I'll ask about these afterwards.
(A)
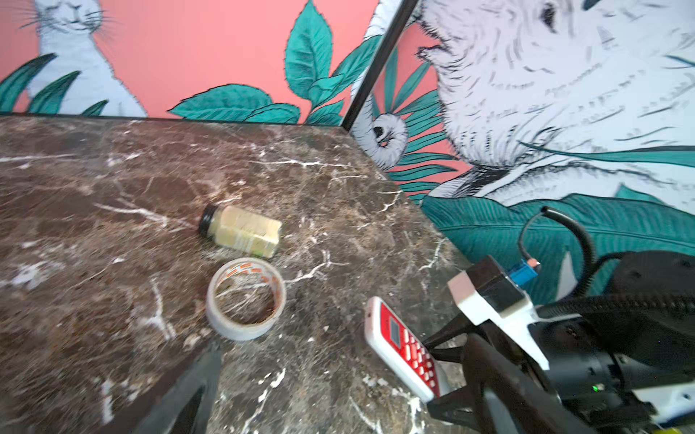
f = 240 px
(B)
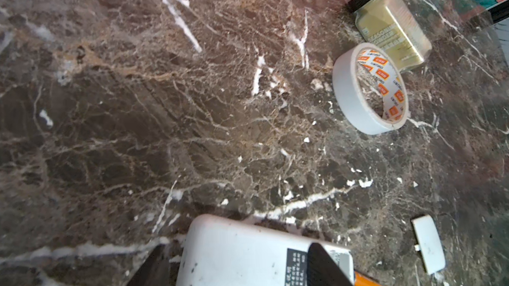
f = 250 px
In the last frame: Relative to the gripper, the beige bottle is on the right.
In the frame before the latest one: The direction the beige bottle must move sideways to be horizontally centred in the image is right.
